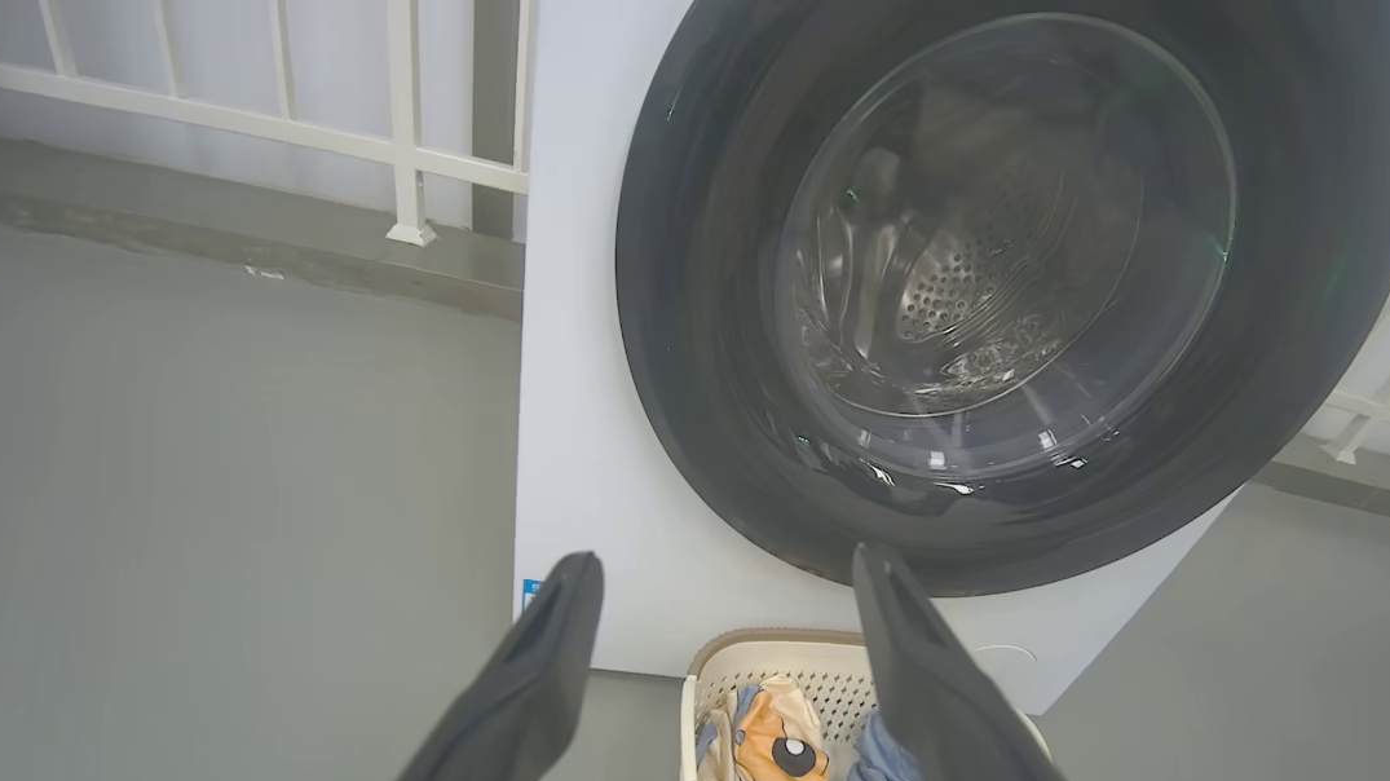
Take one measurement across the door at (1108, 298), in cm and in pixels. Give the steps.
Physical size: about 46.7 cm
Opposite edges: (617, 298), (1384, 298)
Size in the image = 1384 - 617 = 767 px
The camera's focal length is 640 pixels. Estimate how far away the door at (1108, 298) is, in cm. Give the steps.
Distance = focal length * physical size / size in the image = 640 * 46.7 / 767 = 39.0 cm
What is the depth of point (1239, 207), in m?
0.376
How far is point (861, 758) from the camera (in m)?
0.586
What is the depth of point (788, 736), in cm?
55.6
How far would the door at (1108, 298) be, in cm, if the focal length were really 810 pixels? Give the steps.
Distance = focal length * physical size / size in the image = 810 * 46.7 / 767 = 49.3 cm
